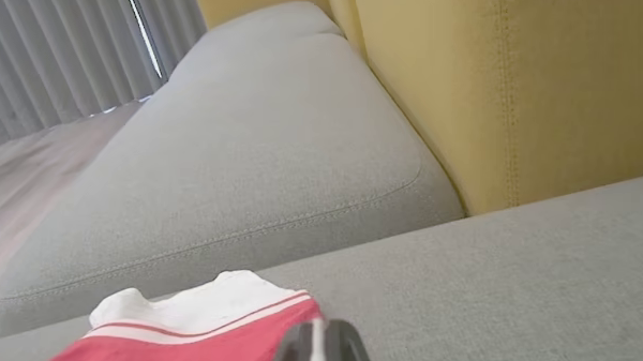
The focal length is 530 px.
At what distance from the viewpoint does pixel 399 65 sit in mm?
892

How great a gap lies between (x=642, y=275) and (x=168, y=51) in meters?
3.692

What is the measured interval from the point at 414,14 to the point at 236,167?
28.4 centimetres

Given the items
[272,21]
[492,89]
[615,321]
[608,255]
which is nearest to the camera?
[615,321]

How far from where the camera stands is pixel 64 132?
11.310 feet

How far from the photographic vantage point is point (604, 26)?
43.7 centimetres

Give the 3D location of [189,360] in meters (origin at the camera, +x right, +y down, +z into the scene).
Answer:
(-0.073, 0.098, 0.277)

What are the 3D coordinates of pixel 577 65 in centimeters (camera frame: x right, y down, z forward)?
(20.4, -8.9, 45.1)

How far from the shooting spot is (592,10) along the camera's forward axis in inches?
17.08

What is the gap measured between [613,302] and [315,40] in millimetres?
1226

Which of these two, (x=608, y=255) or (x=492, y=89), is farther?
(x=492, y=89)

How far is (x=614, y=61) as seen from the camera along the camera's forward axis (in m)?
0.445

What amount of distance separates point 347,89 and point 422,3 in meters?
0.278

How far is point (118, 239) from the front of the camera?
0.588m

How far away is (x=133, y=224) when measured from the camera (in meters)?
0.604

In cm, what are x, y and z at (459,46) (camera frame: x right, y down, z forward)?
(12.5, -11.9, 51.9)

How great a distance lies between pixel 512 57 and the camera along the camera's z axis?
46.4 cm

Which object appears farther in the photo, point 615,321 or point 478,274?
point 478,274

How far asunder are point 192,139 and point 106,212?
19.7 cm

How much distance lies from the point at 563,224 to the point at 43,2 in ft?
12.563

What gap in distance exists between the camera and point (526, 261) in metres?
0.305

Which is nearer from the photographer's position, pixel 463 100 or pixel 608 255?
pixel 608 255

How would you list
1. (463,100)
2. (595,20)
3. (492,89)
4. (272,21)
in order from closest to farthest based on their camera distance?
(595,20) → (492,89) → (463,100) → (272,21)
